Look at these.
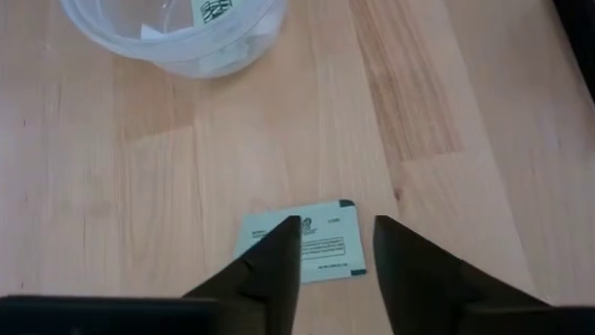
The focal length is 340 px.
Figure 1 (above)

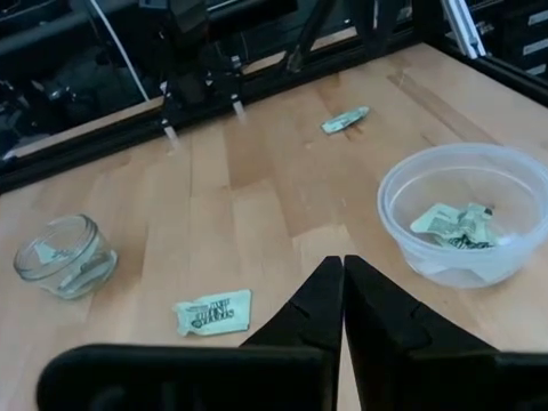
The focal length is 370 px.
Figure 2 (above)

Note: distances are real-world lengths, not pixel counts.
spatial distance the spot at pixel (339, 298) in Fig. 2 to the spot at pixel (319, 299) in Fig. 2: 0.5 centimetres.
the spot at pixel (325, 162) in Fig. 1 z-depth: 16.3 centimetres.
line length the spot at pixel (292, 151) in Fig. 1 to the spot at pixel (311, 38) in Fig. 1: 6.2 centimetres.
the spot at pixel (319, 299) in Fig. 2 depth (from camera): 7.5 centimetres.
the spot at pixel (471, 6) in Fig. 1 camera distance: 16.9 centimetres.
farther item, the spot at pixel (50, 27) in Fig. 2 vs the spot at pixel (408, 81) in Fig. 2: The spot at pixel (50, 27) in Fig. 2.
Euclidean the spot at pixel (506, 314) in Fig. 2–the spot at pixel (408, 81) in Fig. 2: 34.4 centimetres.
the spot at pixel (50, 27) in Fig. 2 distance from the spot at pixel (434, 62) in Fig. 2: 77.1 centimetres.
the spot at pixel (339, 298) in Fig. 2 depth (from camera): 7.6 centimetres.
